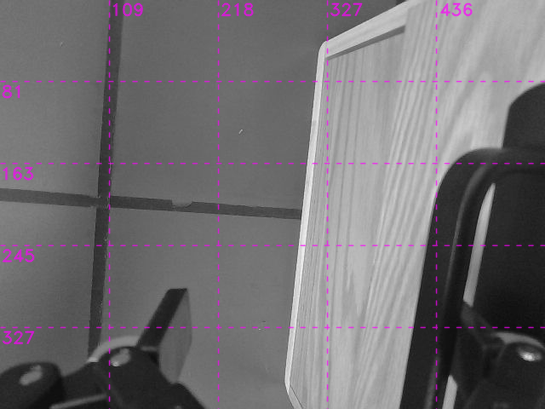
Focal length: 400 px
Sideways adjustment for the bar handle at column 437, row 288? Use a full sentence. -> Lining my fingers up with the bar handle at column 437, row 288 takes a sideways move of 3.9 centimetres to the right.
